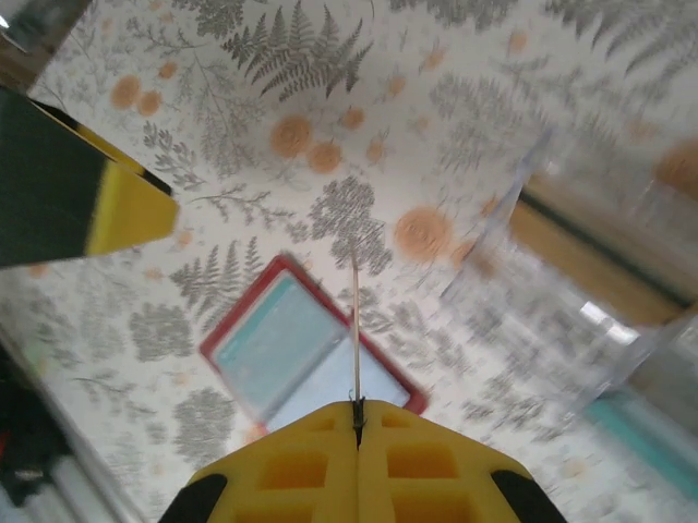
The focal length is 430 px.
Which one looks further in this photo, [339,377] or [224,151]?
[224,151]

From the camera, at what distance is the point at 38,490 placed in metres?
0.374

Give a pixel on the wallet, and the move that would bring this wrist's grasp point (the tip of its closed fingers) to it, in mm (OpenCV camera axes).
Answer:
(311, 354), offset (-31, 32, 215)

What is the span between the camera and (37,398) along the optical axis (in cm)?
39.6

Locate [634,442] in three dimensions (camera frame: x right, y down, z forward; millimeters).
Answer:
(146, 94, 218)

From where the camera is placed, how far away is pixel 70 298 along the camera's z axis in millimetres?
411

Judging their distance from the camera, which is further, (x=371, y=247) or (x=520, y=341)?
(x=371, y=247)

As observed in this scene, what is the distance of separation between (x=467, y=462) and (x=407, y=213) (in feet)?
0.860

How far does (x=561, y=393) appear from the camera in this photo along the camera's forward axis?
26.0 cm

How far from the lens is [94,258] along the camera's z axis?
411 mm

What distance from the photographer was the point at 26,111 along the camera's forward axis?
0.432 feet

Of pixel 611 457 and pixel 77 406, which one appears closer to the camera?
pixel 611 457

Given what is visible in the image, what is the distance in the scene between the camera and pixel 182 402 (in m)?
0.346

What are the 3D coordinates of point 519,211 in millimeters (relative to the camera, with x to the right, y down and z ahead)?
(85, -25, 216)

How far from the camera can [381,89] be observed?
1.138ft

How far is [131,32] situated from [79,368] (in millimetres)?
362

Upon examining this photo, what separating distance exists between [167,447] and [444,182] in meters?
0.302

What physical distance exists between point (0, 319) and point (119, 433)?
203 mm
